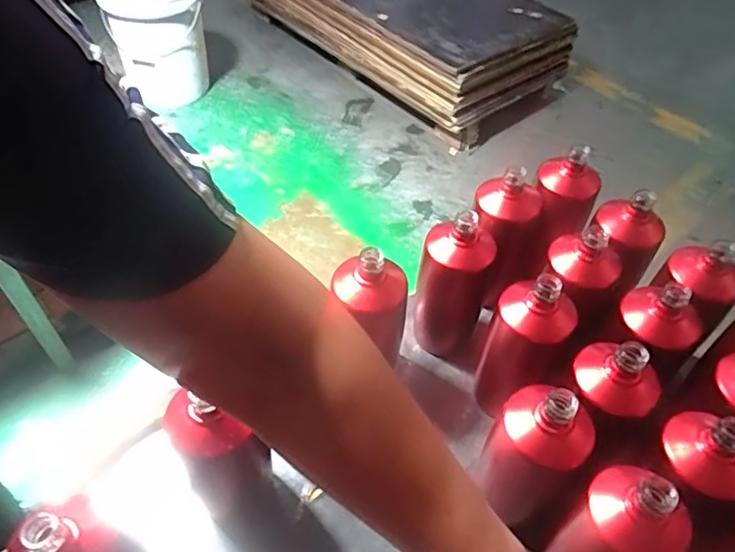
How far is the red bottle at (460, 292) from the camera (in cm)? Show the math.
Edges: (471, 210), (432, 355)
Actual span ≈ 18.5 cm
Apparent span = √((471 − 432)² + (355 − 210)²) = 150 px
Focal length ≈ 580 px
Depth = focal length × actual span ÷ apparent span = 580 × 18.5 ÷ 150 = 71.5 cm
